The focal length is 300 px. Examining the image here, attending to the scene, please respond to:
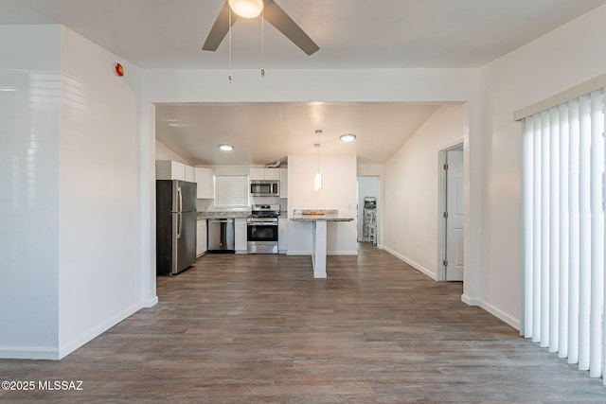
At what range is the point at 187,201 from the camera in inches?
216

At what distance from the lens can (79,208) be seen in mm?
2559

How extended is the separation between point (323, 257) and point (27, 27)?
4266mm

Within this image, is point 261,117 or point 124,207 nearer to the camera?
point 124,207

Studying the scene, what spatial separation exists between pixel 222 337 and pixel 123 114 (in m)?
2.47

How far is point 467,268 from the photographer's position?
3.57m

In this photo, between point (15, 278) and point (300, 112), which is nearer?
point (15, 278)

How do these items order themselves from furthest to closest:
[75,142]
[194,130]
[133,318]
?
[194,130] → [133,318] → [75,142]

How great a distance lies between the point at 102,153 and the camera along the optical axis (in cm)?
284

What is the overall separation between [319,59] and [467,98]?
1773mm

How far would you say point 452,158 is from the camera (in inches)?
183

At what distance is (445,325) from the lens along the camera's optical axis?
9.63ft

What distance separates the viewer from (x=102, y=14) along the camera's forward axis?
91.7 inches

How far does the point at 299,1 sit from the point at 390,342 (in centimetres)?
279

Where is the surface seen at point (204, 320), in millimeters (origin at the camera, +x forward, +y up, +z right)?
(3094, -1216, -1016)

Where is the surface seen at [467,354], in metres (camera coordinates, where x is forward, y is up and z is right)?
(2.39, -1.21, 1.30)

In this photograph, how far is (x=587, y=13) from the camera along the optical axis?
2273 millimetres

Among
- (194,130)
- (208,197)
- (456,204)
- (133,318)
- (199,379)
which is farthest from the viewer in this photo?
(208,197)

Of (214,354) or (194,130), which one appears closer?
(214,354)

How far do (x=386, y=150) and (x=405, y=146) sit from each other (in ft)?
1.92

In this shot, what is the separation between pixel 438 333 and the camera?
9.08ft

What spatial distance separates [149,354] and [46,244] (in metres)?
1.18

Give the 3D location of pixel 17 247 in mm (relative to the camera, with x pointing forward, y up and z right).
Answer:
(2365, -357, -2242)
